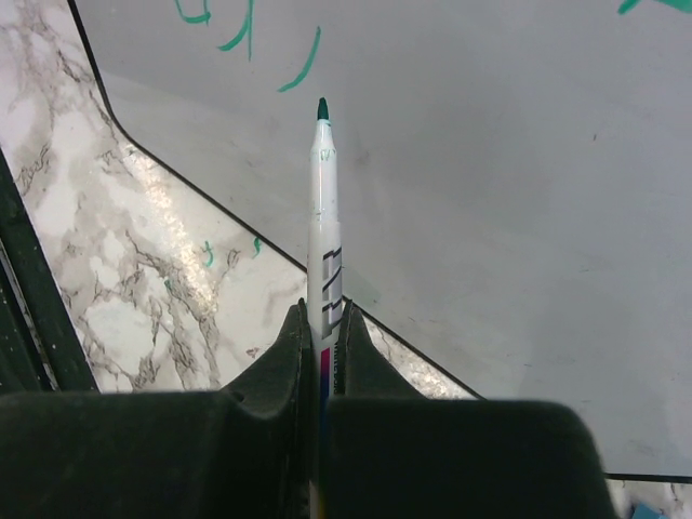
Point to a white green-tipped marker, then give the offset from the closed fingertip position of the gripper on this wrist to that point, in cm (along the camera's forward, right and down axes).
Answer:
(325, 216), offset (-2.9, 0.0, -3.2)

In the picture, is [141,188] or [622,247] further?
[141,188]

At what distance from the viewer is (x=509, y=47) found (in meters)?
0.12

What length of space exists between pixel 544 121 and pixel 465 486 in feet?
0.41

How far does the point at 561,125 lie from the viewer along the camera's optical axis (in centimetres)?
12.6

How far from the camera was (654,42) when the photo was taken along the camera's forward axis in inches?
3.77

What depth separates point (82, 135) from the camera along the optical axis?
313 millimetres

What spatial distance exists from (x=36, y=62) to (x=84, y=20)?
132mm

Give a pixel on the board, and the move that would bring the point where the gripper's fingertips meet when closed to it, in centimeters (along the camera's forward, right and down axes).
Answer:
(487, 162), offset (0.5, 5.6, -5.6)

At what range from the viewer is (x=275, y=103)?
19.7cm

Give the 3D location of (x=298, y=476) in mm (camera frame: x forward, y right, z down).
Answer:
(65, -8, 33)

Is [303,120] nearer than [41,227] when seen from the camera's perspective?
Yes

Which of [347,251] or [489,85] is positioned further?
[347,251]

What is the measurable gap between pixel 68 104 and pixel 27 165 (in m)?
0.06

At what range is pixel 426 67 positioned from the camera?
0.458 ft

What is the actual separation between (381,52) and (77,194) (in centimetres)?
26.8

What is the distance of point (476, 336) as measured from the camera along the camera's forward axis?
0.25 meters

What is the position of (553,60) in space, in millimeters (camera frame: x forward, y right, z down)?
(114, 55, -55)

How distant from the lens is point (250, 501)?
0.147 ft
